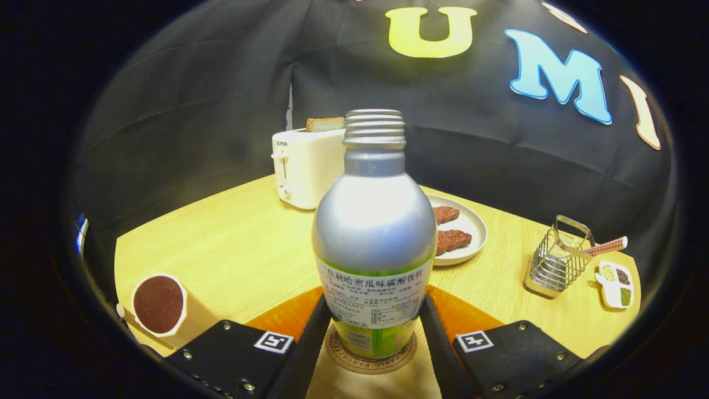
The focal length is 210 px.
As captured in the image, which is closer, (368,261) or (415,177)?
(368,261)

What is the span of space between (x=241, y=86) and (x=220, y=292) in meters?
0.907

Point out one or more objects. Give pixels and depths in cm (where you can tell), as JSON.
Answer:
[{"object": "wire basket", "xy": [558, 262]}, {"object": "toaster", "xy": [307, 166], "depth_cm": 38.5}, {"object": "wooden table", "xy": [237, 249], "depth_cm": 29.5}, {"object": "plate", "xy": [472, 227], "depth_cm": 30.8}, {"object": "striped stick", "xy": [605, 246]}, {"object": "orange mat", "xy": [288, 315], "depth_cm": 9.6}]

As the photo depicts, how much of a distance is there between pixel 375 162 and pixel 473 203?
1.445 feet

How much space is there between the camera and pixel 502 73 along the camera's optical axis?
31.8 centimetres

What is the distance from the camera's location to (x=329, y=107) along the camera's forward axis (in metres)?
0.756

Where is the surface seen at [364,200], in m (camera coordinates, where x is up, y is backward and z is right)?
(0.000, -0.081, 0.004)

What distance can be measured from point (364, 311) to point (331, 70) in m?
0.881

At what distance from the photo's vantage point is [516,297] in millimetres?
175

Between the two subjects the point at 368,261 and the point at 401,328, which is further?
the point at 401,328

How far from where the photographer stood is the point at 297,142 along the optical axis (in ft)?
1.199

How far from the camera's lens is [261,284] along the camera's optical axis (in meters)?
0.231

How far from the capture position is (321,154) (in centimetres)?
39.5

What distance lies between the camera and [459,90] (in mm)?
425

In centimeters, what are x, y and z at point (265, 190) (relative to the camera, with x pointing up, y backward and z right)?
(3.0, -52.4, -24.1)

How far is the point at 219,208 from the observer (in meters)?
0.426

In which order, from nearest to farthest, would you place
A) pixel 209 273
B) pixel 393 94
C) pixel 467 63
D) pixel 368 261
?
pixel 368 261, pixel 209 273, pixel 467 63, pixel 393 94

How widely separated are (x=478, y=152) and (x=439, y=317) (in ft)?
1.660
